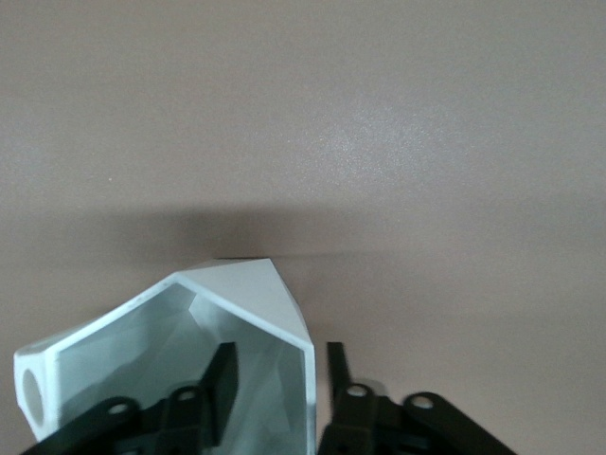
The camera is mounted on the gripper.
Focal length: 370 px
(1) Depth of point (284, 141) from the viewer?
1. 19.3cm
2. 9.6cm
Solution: 1. 19.3cm
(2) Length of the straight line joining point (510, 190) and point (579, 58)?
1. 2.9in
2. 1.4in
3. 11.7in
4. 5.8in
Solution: 1. 2.9in
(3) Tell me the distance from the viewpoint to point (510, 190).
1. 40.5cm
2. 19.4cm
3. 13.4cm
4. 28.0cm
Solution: 2. 19.4cm
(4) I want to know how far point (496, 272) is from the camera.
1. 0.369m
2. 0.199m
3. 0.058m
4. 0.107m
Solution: 2. 0.199m
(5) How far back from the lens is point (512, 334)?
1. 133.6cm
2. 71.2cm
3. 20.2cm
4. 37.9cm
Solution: 3. 20.2cm
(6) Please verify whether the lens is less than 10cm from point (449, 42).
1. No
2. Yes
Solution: 1. No
